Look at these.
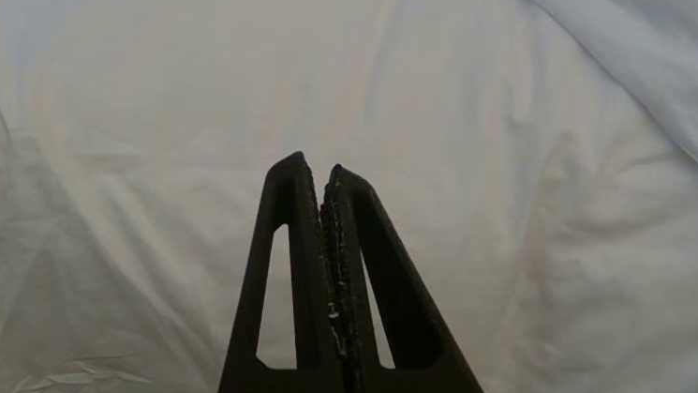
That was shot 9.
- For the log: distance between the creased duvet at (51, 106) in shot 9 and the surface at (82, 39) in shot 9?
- 4.8 cm
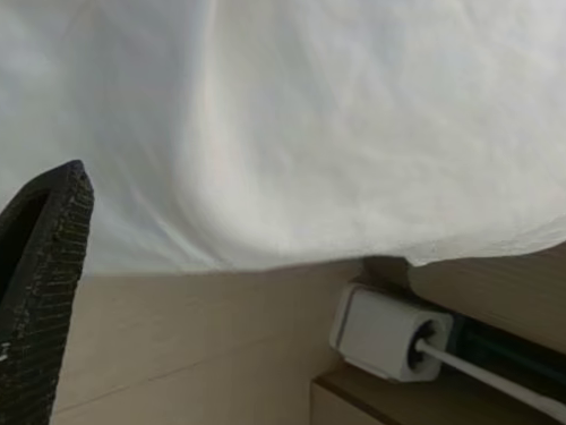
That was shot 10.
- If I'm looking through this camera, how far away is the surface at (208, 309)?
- 94.0 cm
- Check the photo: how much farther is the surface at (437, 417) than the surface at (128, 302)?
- 14.7 cm
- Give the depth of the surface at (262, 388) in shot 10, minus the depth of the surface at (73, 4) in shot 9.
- 68.3 cm
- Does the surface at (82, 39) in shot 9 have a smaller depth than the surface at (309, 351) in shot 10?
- yes
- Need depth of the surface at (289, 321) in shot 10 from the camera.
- 103.5 cm
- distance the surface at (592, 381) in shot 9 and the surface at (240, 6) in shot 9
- 29.2 cm
